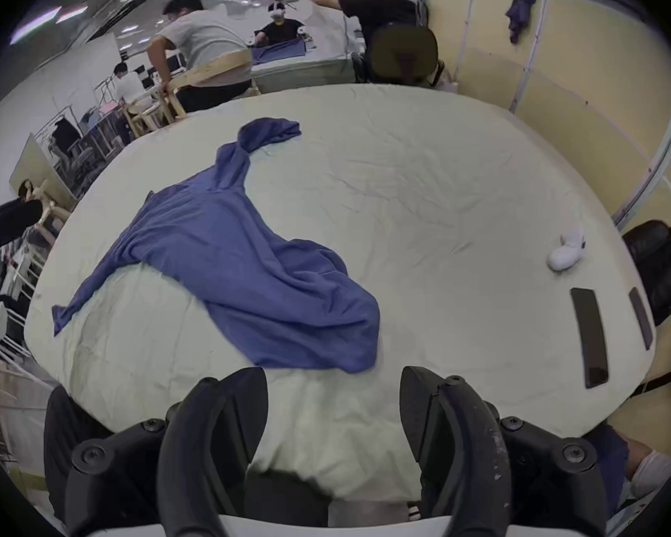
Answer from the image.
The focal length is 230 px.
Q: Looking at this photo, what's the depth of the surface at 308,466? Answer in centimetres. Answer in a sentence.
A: The distance between the lens and the surface at 308,466 is 16.4 centimetres.
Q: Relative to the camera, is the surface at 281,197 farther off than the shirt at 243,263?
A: yes
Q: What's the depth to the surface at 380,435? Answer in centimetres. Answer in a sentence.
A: The estimated depth of the surface at 380,435 from the camera is 17.7 centimetres.
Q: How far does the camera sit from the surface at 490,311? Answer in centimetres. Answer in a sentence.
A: From the lens, the surface at 490,311 is about 23.0 centimetres away.
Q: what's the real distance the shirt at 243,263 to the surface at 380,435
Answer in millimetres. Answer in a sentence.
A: Going straight from the shirt at 243,263 to the surface at 380,435 covers 258 millimetres.
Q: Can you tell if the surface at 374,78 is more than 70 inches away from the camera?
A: no
